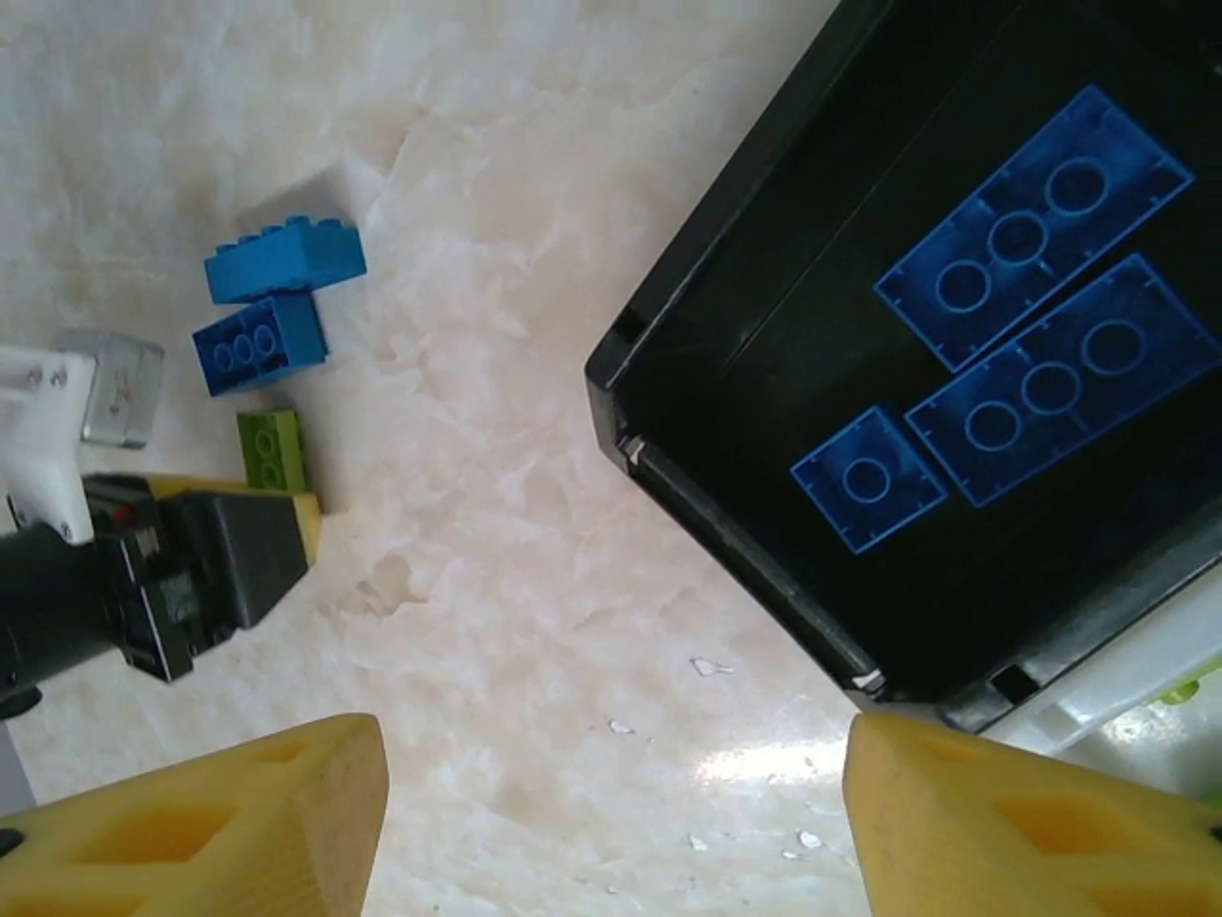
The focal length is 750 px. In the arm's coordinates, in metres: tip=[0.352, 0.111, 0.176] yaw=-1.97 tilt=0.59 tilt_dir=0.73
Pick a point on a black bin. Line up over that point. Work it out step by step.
Black bin: at (726, 287)
Spot straight below the gripper: (870, 499)
Error right in the image ≈ -0.031 m
Error up in the image ≈ 0.058 m
Image right, in the arm's axes = (cos(yaw), sin(yaw)) = (cos(-1.97), sin(-1.97)) = (-0.389, -0.921)
Image up, in the arm's axes = (-sin(yaw), cos(yaw)) = (0.921, -0.389)
Move = error right × image right + error up × image up = -0.031 × (-0.389, -0.921) + 0.058 × (0.921, -0.389) = (0.065, 0.006) m
Goal = tip + move = (0.352, 0.111) + (0.065, 0.006) = (0.417, 0.117) m
Distance to move = √(0.065² + 0.006²) = 0.065 m
Lined up before the move (within 0.02 m)? 0.065 ≥ 0.02, so no
